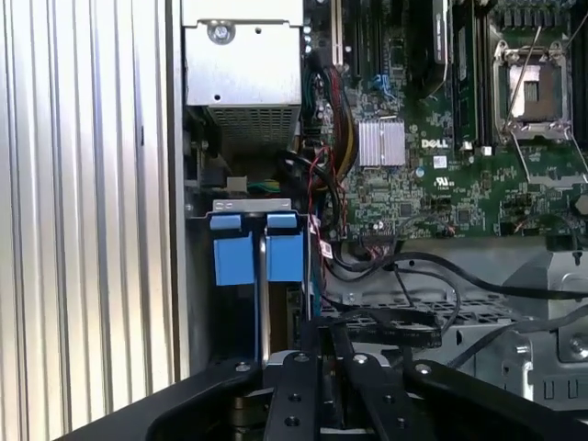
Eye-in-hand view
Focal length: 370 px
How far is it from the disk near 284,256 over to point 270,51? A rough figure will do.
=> 0.11 m
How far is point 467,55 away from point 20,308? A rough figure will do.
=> 0.48 m
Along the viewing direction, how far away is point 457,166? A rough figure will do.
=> 0.36 m
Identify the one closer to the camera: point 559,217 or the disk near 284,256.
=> the disk near 284,256
